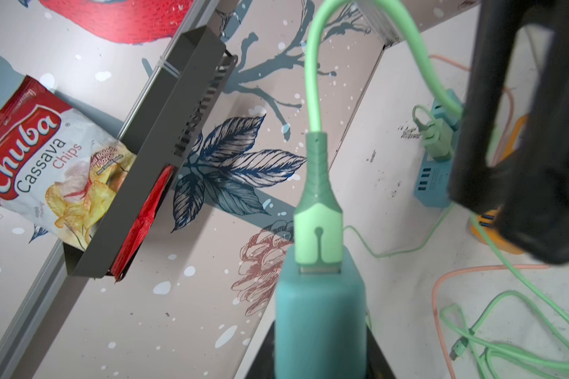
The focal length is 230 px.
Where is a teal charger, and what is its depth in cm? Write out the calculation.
Position in the image: (327, 356)
Edges: (274, 326), (366, 326)
Size in pixels = 366 - 274 = 92 px
Real size: about 2.5 cm
Depth = focal length * real size / size in pixels = 230 * 2.5 / 92 = 6.2 cm
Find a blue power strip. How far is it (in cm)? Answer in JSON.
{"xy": [432, 183], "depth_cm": 34.8}
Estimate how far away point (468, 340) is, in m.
0.264
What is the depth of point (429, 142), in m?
0.325
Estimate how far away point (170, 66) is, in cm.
41.7
